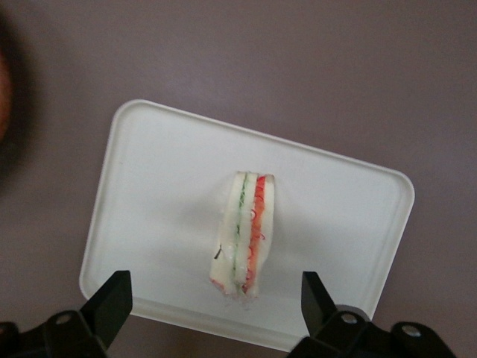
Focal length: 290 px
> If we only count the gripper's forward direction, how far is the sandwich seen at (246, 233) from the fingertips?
157 millimetres
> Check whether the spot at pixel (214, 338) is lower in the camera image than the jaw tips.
Yes
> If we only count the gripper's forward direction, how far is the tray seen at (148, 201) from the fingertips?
198 millimetres
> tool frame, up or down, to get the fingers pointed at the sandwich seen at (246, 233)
Down
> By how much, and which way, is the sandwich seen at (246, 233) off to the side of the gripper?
Right 19 millimetres
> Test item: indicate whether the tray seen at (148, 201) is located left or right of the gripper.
Left
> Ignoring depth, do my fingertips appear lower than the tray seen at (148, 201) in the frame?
Yes
